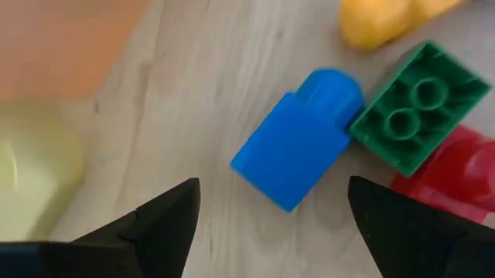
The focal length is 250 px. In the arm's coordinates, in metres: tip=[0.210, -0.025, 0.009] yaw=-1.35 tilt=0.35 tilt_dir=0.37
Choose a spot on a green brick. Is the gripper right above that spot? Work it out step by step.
Green brick: at (414, 108)
Going straight down, the gripper lands at: (272, 185)
Offset right in the image ≈ 0.059 m
Offset up in the image ≈ 0.033 m
Image right, in the arm's axes = (cos(yaw), sin(yaw)) = (cos(-1.35), sin(-1.35)) = (0.219, -0.976)
Image up, in the arm's axes = (-sin(yaw), cos(yaw)) = (0.976, 0.219)
Move = offset right * image right + offset up * image up = 0.059 * (0.219, -0.976) + 0.033 * (0.976, 0.219) = (0.045, -0.050) m
Target = tip + move = (0.210, -0.025) + (0.045, -0.050) = (0.255, -0.075) m
Length of the move = sqrt(0.045^2 + (-0.050)^2) = 0.067 m
Lined up (within 0.02 m)? 0.067 >= 0.02, so no
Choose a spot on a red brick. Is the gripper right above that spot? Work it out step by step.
Red brick: at (444, 174)
Going straight down, the gripper lands at: (272, 185)
Offset right in the image ≈ 0.067 m
Offset up in the image ≈ 0.006 m
Image right, in the arm's axes = (cos(yaw), sin(yaw)) = (cos(-1.35), sin(-1.35)) = (0.219, -0.976)
Image up, in the arm's axes = (-sin(yaw), cos(yaw)) = (0.976, 0.219)
Move = offset right * image right + offset up * image up = 0.067 * (0.219, -0.976) + 0.006 * (0.976, 0.219) = (0.021, -0.064) m
Target = tip + move = (0.210, -0.025) + (0.021, -0.064) = (0.231, -0.089) m
Length of the move = sqrt(0.021^2 + (-0.064)^2) = 0.067 m
Lined up (within 0.02 m)? 0.067 >= 0.02, so no
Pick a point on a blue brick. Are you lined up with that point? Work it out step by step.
Blue brick: at (298, 150)
Going straight down, the gripper lands at: (272, 185)
Offset right in the image ≈ 0.011 m
Offset up in the image ≈ 0.015 m
Image right, in the arm's axes = (cos(yaw), sin(yaw)) = (cos(-1.35), sin(-1.35)) = (0.219, -0.976)
Image up, in the arm's axes = (-sin(yaw), cos(yaw)) = (0.976, 0.219)
Move = offset right * image right + offset up * image up = 0.011 * (0.219, -0.976) + 0.015 * (0.976, 0.219) = (0.017, -0.007) m
Target = tip + move = (0.210, -0.025) + (0.017, -0.007) = (0.227, -0.032) m
Length of the move = sqrt(0.017^2 + (-0.007)^2) = 0.018 m
Lined up (within 0.02 m)? 0.018 < 0.02, so yes
